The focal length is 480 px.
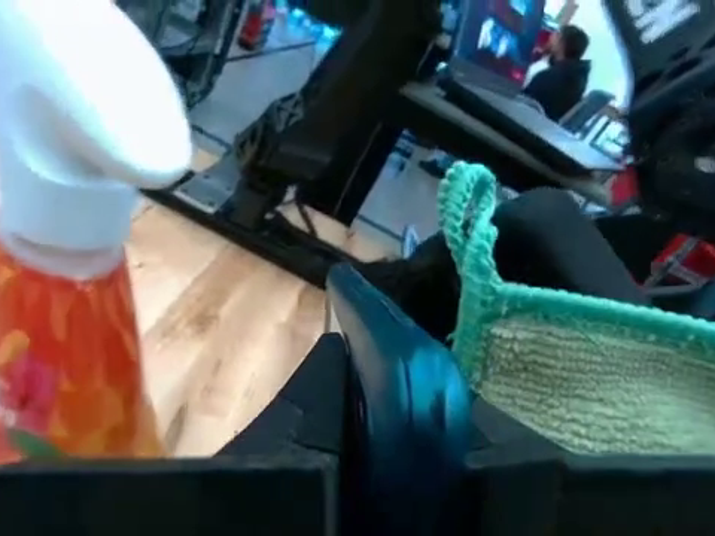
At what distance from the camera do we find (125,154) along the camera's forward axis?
8.8 cm

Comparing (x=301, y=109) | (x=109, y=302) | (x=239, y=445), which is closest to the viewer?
(x=239, y=445)

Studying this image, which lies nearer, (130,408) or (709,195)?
(130,408)

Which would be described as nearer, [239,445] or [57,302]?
[239,445]

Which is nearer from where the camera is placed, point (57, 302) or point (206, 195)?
point (57, 302)

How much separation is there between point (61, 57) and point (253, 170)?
0.439m

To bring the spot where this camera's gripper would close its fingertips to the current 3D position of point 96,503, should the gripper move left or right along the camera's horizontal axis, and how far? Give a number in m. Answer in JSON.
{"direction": "left", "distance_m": 0.020}

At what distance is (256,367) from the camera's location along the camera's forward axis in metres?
0.442

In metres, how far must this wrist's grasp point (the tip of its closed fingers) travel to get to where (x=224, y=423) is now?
0.303

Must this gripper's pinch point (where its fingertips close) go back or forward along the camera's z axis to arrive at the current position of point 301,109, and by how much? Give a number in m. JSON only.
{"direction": "forward", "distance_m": 0.346}

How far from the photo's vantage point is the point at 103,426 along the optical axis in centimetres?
11.0

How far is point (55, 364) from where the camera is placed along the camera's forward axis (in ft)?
0.334

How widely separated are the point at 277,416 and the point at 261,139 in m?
0.452

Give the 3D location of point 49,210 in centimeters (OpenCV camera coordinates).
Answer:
(-6.3, -1.2, 9.4)

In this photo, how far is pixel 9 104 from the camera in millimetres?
88

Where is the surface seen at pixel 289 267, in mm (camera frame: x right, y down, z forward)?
(-85, -1, 594)

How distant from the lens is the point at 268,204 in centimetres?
56.5

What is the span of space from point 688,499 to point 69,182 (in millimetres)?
104

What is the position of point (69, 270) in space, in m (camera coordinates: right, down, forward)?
(-0.063, 0.000, 0.100)

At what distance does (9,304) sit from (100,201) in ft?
0.100

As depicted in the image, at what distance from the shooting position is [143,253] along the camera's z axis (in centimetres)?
48.5

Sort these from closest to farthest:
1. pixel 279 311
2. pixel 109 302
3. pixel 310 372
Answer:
pixel 310 372 < pixel 109 302 < pixel 279 311

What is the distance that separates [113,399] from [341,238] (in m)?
0.603

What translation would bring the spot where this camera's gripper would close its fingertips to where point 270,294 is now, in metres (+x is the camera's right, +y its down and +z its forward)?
(-0.102, 0.010, 0.433)

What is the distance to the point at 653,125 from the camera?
6.87 inches

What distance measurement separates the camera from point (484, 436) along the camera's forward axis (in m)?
0.063

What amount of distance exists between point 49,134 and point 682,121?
0.187m
